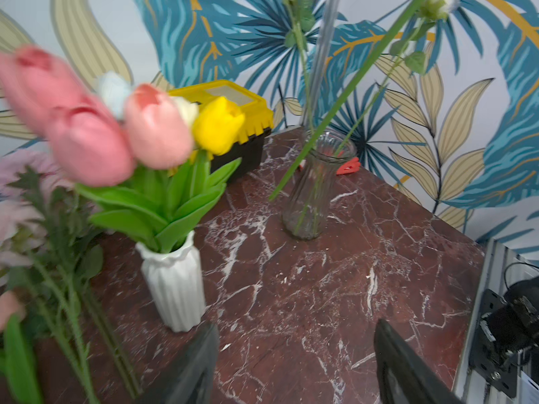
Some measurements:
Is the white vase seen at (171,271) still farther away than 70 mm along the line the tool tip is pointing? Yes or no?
yes
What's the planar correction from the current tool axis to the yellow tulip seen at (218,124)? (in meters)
0.061 m to the left, 0.058 m up
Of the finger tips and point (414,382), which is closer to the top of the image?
the finger tips
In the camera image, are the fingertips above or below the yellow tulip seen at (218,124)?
below
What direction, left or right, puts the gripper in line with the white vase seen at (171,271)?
left
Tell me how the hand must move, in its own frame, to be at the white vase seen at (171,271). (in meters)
0.136 m to the left, 0.089 m down, 0.127 m forward
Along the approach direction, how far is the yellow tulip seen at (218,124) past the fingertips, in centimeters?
12.3 cm
